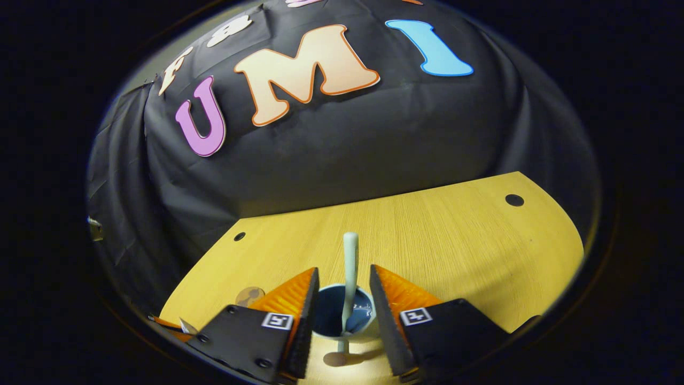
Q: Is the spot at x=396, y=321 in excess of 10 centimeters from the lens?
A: No.
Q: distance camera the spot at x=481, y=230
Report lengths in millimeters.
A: About 239 millimeters.
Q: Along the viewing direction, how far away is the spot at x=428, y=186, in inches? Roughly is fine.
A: About 18 inches.
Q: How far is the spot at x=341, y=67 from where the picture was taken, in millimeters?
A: About 306 millimeters.
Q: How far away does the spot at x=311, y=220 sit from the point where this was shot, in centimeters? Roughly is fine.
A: About 50 centimeters.
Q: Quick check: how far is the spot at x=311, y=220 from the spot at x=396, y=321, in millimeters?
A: About 452 millimeters.
